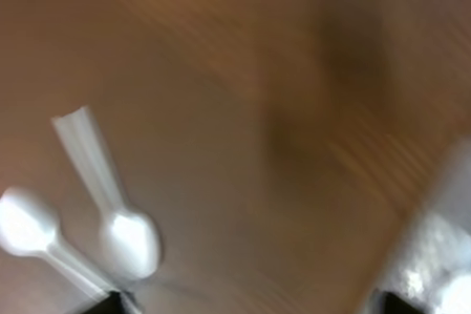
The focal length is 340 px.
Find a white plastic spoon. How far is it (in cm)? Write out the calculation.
Location: (129, 236)
Opposite edges: (77, 110), (146, 276)
Size in the image = √((146 - 77)² + (276 - 110)²) = 180 px
Physical size ≈ 17.0 cm
Depth = focal length × physical size / size in the image = 340 × 17.0 / 180 = 32.1 cm
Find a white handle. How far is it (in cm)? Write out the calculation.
Location: (76, 126)
Opposite edges: (69, 115), (116, 209)
Size in the image = √((116 - 69)² + (209 - 115)²) = 105 px
Physical size ≈ 9.9 cm
Depth = focal length × physical size / size in the image = 340 × 9.9 / 105 = 32.1 cm
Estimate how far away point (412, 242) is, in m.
0.35
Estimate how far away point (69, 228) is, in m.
0.32
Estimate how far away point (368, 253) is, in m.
0.35
